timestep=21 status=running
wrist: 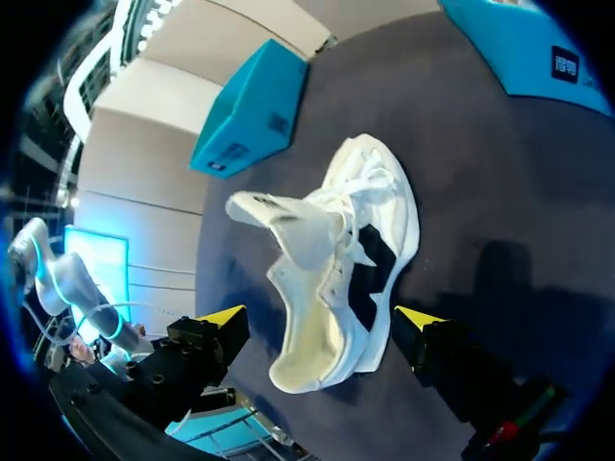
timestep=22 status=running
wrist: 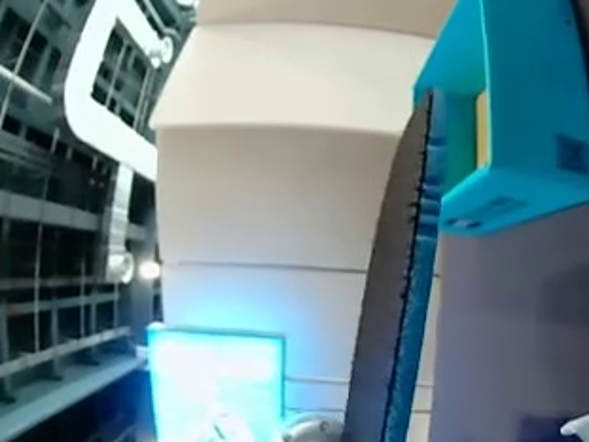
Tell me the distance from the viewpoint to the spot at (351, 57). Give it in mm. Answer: Around 1888 mm
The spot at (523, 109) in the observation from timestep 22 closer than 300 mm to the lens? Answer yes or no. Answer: No
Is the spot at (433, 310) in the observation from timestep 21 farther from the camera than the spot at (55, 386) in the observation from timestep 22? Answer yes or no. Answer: No
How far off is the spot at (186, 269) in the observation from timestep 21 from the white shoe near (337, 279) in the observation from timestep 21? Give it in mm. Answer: Around 1961 mm
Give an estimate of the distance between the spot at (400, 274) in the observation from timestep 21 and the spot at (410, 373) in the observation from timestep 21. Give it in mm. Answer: Around 123 mm
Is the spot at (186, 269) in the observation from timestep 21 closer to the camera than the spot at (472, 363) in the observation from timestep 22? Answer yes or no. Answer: No
